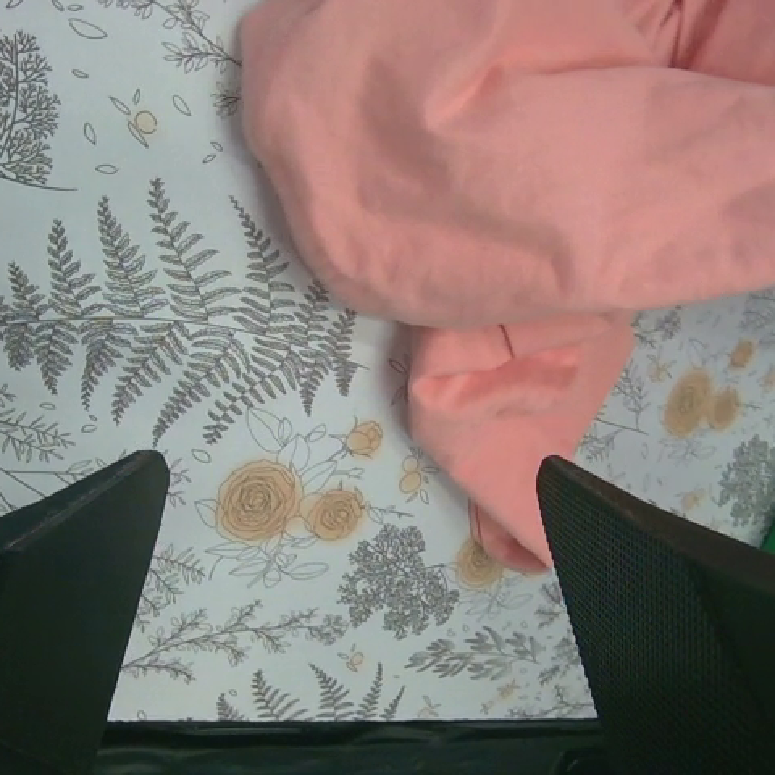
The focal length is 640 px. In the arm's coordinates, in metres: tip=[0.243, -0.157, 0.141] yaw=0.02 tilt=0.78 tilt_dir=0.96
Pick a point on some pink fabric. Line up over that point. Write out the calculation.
Pink fabric: pixel (506, 176)
Going straight down, the gripper lands at: (196, 365)
Offset right in the picture ≈ 0.097 m
Offset up in the picture ≈ 0.071 m
Picture right, in the arm's axes = (cos(yaw), sin(yaw)) = (cos(0.02), sin(0.02)) = (1.000, 0.020)
Picture up, in the arm's axes = (-sin(yaw), cos(yaw)) = (-0.020, 1.000)
Move = offset right · picture right + offset up · picture up = 0.097 · (1.000, 0.020) + 0.071 · (-0.020, 1.000) = (0.096, 0.073) m
Goal = tip + move = (0.243, -0.157) + (0.096, 0.073) = (0.339, -0.084) m
Distance to move = √(0.096² + 0.073²) = 0.121 m
Lined up already (within 0.02 m)? 0.121 ≥ 0.02, so no
